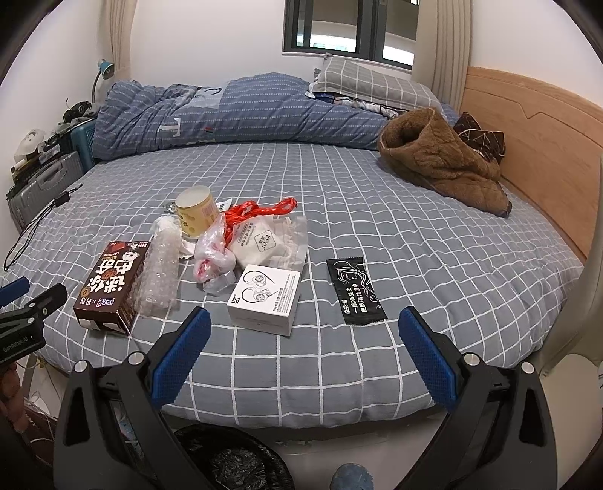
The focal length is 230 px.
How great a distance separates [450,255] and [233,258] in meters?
0.371

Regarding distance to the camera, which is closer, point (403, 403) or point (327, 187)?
point (403, 403)

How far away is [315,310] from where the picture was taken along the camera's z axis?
28.0 cm

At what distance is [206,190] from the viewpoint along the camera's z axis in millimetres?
363

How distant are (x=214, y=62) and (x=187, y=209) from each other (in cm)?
115.6

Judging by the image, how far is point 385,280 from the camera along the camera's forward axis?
0.335m

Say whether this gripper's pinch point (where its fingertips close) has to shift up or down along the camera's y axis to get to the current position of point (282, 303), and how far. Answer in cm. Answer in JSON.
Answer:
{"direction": "down", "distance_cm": 2.4}

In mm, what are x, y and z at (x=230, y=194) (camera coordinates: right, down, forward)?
(-180, -121, 519)

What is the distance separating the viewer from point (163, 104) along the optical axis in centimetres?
79.3

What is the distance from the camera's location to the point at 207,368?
0.689ft

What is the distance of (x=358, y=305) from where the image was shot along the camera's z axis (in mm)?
295

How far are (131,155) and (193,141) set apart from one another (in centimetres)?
35.1

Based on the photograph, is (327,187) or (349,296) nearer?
(349,296)

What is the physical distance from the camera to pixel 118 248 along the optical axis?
11.11 inches

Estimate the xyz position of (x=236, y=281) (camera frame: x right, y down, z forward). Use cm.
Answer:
(-9.9, 5.0, 31.2)

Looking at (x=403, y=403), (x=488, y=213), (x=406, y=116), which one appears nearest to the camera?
(x=403, y=403)

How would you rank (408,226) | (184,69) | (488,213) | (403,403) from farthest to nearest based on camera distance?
(184,69), (488,213), (408,226), (403,403)

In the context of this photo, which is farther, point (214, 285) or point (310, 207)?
point (310, 207)

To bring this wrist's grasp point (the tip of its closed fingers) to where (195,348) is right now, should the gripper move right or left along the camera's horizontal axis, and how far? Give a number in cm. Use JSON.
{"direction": "left", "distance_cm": 5.1}

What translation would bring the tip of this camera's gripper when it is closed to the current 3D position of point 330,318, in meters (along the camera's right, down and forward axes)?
(0.027, 0.052, 0.146)

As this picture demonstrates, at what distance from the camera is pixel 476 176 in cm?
57.4

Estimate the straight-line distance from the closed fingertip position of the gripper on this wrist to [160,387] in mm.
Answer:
90

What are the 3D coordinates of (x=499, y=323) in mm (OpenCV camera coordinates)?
(296, 121, 252)

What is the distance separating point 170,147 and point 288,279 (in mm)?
984

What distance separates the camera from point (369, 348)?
0.248 meters

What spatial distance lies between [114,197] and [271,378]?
0.669m

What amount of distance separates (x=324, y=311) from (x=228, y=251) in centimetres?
14.7
